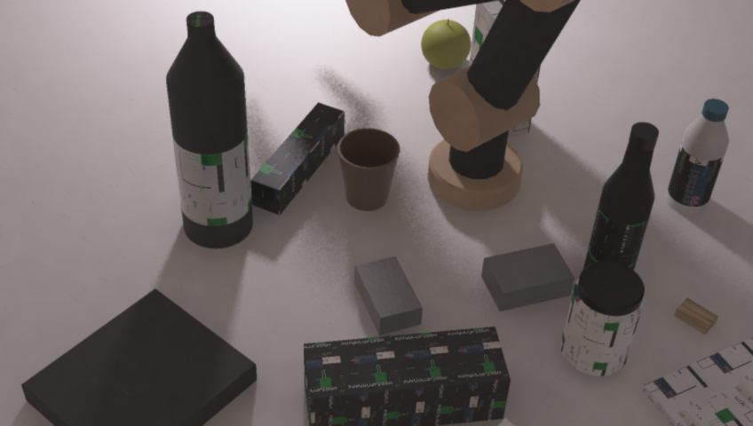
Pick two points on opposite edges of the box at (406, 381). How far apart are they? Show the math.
True span ≈ 21.4 cm
Opposite edges: (306, 390), (508, 372)
Span in the image = √((508 − 306)² + (390 − 372)²) = 203 px
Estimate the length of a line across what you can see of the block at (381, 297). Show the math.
True span ≈ 5.9 cm
Opposite edges: (365, 305), (410, 284)
Span in the image = √((410 − 365)² + (305 − 284)²) = 50 px
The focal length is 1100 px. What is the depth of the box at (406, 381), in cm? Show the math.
Depth = focal length × true span / span in the image = 1100 × 21.4 / 203 = 116.0 cm
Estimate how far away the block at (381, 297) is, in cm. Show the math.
Depth = focal length × true span / span in the image = 1100 × 5.9 / 50 = 129.8 cm
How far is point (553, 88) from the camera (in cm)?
163.8
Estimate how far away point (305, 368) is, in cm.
117.5
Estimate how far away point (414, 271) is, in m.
1.361
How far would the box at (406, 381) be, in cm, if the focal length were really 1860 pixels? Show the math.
Depth = focal length × true span / span in the image = 1860 × 21.4 / 203 = 196.1 cm
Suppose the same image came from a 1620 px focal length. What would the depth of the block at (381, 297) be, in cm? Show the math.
Depth = focal length × true span / span in the image = 1620 × 5.9 / 50 = 191.2 cm
